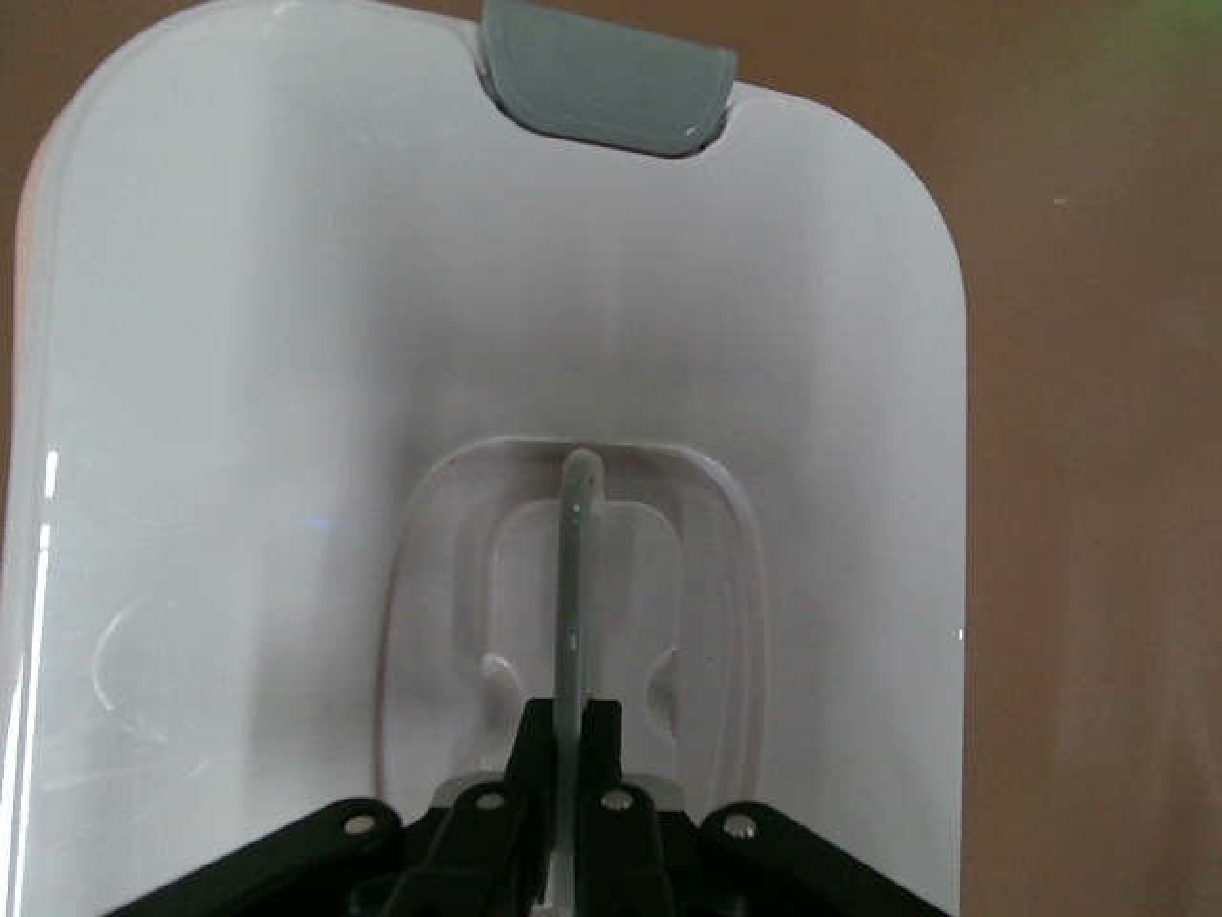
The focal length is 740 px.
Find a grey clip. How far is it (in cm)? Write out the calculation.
Pixel: (575, 77)
Endpoints: (488, 56), (722, 112)
Apparent span = √((722 - 488)² + (112 - 56)²) = 241 px
Physical span ≈ 6.1 cm
Distance from the camera = focal length × physical span / apparent span = 740 × 6.1 / 241 = 18.7 cm
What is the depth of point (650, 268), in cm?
19.9
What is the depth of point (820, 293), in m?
0.20
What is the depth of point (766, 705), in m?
0.21
